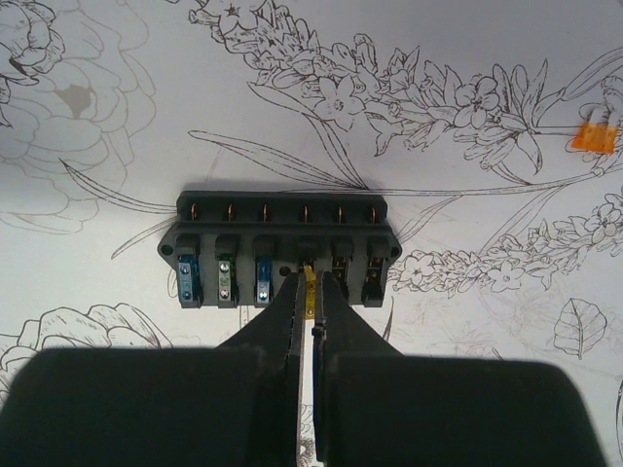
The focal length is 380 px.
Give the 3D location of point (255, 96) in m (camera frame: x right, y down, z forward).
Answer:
(-0.025, -0.058, 0.159)

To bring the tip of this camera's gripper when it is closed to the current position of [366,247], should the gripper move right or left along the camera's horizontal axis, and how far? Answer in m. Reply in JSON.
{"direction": "right", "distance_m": 0.028}

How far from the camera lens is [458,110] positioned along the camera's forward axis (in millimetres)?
169

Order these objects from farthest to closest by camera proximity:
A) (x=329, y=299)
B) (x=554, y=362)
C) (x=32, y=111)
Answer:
1. (x=554, y=362)
2. (x=32, y=111)
3. (x=329, y=299)

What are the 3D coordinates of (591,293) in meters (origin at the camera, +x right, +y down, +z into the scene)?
(0.160, 0.033, 0.218)

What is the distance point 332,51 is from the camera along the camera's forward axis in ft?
0.51

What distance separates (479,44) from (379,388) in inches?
6.66

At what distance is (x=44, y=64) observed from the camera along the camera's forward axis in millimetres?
147

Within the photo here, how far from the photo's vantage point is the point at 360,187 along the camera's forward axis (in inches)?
7.05

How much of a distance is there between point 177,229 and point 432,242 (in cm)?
12.3

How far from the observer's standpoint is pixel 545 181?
0.19 m

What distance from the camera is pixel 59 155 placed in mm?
161

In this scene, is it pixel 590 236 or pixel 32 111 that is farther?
pixel 590 236

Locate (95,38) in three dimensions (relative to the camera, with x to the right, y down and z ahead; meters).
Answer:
(-0.084, -0.075, 0.145)

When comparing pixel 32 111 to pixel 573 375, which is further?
pixel 573 375

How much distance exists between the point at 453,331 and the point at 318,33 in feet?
0.56

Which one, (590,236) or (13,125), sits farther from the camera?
(590,236)

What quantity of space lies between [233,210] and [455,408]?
14.1 centimetres

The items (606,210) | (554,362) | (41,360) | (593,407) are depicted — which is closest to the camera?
(41,360)

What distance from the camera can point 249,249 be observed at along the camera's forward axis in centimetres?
15.8

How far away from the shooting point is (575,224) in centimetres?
19.8

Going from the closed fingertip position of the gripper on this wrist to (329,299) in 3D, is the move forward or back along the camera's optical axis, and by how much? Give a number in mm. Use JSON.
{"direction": "back", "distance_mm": 37}

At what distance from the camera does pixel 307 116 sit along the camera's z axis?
0.537 ft

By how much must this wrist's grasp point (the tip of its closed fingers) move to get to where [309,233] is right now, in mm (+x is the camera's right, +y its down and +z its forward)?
(3, -19, 10)

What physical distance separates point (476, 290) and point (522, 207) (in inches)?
1.98

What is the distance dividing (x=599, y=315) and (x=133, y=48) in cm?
28.0

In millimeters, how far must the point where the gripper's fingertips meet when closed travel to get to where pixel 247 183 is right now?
54
